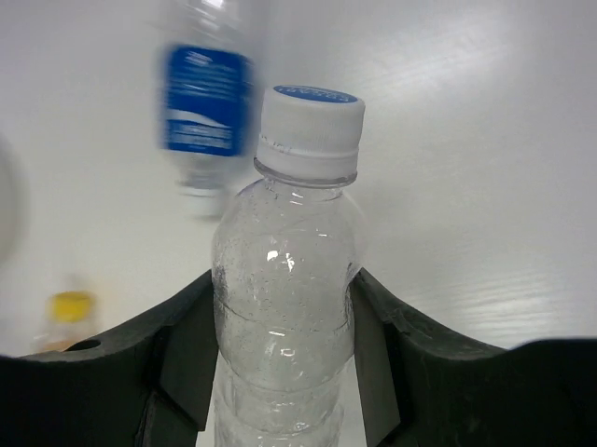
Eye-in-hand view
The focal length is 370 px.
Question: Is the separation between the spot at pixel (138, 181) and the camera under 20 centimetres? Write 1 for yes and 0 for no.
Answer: 0

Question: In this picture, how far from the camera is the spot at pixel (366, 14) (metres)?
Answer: About 0.252 metres.

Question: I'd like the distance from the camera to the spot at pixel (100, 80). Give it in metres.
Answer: About 0.312 metres.

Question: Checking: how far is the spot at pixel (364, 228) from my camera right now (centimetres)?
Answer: About 28.2 centimetres.

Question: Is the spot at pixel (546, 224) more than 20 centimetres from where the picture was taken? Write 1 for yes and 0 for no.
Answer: 1

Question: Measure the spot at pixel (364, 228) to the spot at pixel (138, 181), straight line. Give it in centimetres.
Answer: About 20.0 centimetres.

